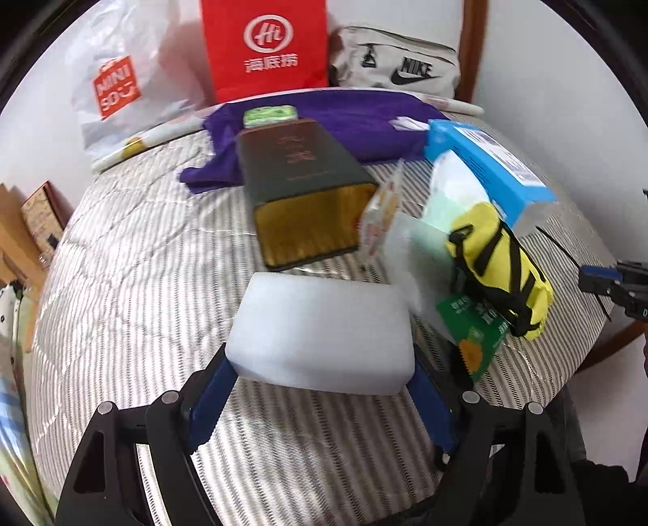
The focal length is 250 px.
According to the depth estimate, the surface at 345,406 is 128 millimetres from the camera.
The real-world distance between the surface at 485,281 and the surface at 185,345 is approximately 197 millimetres.
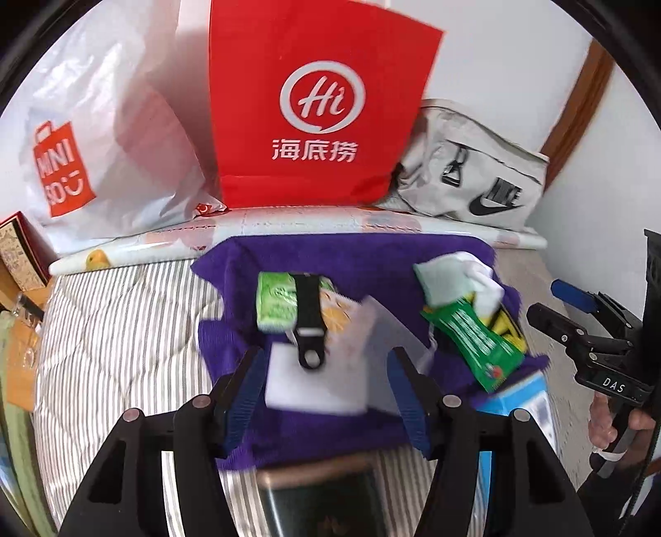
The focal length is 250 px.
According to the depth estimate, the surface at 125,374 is 183 millimetres from the camera.
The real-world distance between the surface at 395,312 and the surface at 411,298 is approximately 32 millimetres.
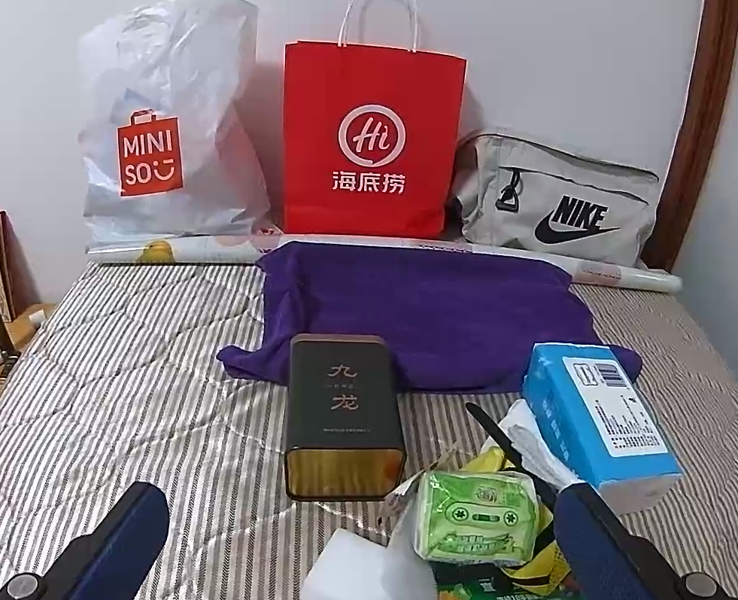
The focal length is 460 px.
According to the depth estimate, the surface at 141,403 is 369 millimetres from the camera.
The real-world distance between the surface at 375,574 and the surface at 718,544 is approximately 322 millimetres.
